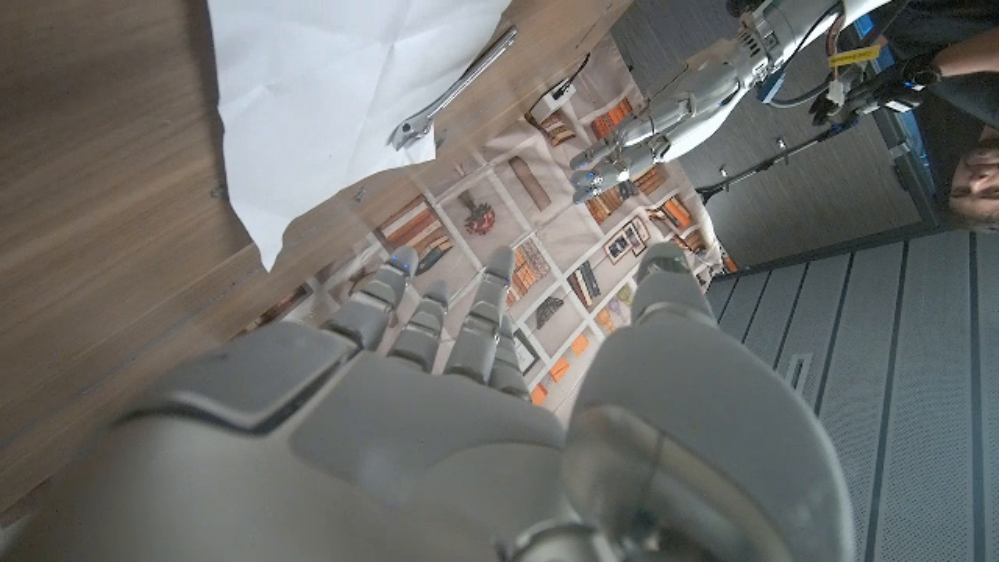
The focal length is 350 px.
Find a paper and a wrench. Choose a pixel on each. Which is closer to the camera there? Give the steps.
Paper: pixel (327, 94), depth ≈ 25.2 cm
Wrench: pixel (461, 86), depth ≈ 42.7 cm
Depths: 25.2 < 42.7
Closer to the camera: paper
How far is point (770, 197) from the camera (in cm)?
200.6
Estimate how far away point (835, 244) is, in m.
1.948
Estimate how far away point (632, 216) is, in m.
1.168
